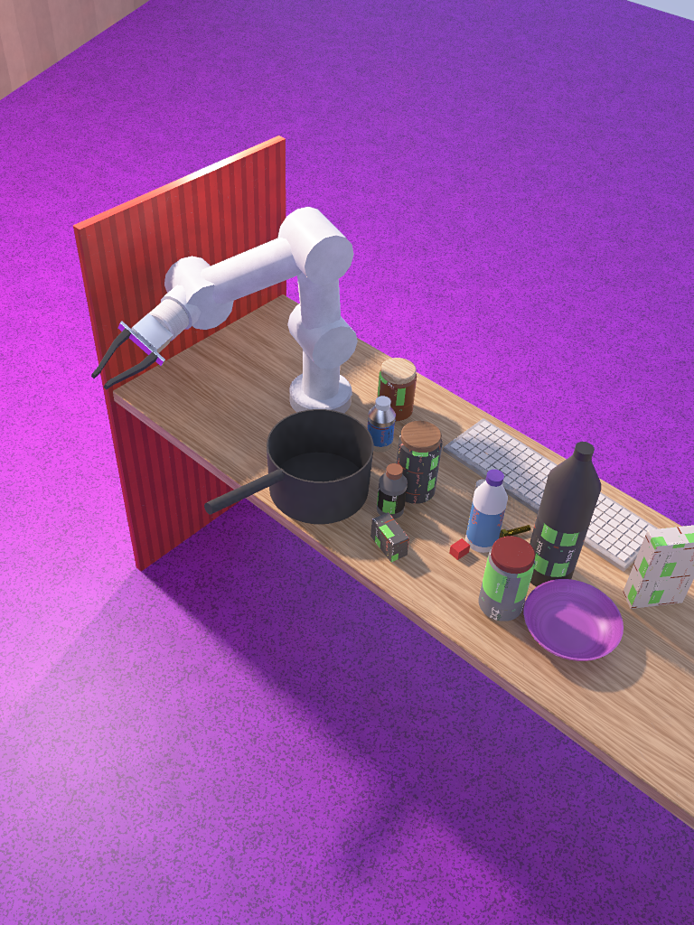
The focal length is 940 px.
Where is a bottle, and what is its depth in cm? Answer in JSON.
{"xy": [565, 516], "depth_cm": 153.9}
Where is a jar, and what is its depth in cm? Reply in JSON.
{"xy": [419, 459], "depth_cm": 172.1}
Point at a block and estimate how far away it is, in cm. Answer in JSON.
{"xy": [459, 549], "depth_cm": 170.6}
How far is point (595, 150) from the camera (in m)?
4.243
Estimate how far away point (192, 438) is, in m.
1.917
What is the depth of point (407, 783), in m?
2.047
